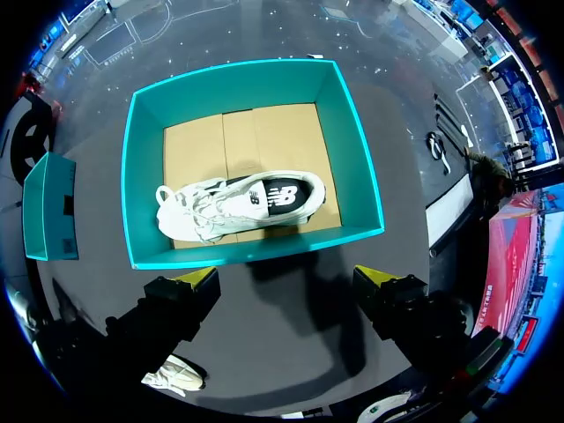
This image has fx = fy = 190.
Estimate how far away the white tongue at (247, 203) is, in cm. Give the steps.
Physical size ≈ 4.2 cm
Endpoints: (241, 192), (255, 218)
Apparent size = √((255 - 241)² + (218 - 192)²) = 30 px
Distance = focal length · physical size / apparent size = 190 · 4.2 / 30 = 26.6 cm
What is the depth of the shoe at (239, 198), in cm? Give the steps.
Physical size ≈ 7.3 cm
Endpoints: (237, 179), (244, 230)
Apparent size = √((244 - 237)² + (230 - 179)²) = 51 px
Distance = focal length · physical size / apparent size = 190 · 7.3 / 51 = 27.2 cm
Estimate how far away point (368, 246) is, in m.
0.379
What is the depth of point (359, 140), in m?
0.252
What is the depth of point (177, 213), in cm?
26.6
